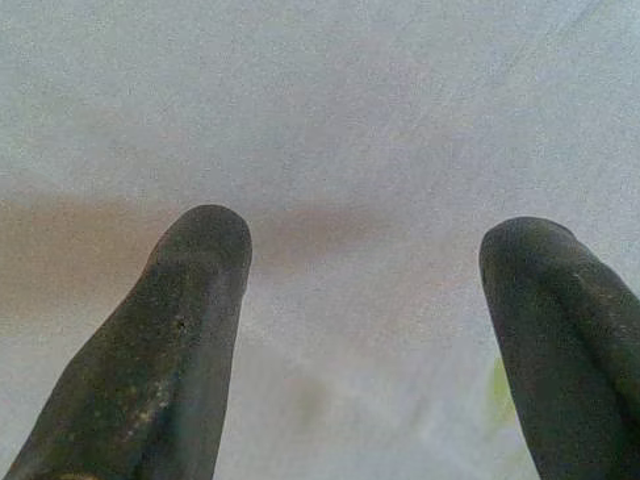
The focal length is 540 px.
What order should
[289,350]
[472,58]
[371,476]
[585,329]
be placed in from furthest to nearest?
[371,476] > [289,350] > [472,58] > [585,329]

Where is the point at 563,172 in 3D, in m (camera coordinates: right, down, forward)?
(0.057, -0.016, 0.125)

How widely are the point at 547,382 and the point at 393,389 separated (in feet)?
0.24

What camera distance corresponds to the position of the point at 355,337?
0.457 feet

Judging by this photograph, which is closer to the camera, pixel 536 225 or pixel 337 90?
pixel 536 225

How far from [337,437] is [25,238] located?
0.326 ft

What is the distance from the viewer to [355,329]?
13.8cm

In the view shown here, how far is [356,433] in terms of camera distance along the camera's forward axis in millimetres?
158

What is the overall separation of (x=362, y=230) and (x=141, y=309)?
0.07 meters

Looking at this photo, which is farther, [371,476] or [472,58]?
[371,476]

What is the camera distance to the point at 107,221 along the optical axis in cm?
12.3

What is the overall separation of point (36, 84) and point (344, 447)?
0.13 meters

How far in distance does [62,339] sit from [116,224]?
0.111ft

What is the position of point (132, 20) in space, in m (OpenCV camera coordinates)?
(-0.038, -0.044, 0.106)

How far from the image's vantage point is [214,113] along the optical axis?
0.12 metres

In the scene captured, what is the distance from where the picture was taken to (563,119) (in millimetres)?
120

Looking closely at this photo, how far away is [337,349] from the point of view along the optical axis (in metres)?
0.14

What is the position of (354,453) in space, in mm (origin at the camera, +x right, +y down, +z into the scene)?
(10, 65, 167)

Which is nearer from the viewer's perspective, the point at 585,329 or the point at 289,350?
the point at 585,329

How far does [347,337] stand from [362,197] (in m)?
0.04

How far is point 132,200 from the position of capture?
12.1 cm

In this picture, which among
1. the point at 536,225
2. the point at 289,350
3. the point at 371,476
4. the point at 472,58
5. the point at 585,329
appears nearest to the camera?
the point at 585,329

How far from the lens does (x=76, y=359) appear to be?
0.213ft
